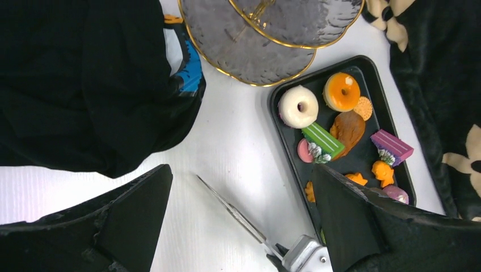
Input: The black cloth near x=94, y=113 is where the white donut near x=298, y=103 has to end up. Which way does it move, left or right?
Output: Left
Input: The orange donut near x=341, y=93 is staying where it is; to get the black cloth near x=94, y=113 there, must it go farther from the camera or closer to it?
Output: Farther
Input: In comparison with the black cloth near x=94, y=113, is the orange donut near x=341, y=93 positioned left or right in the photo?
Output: Right
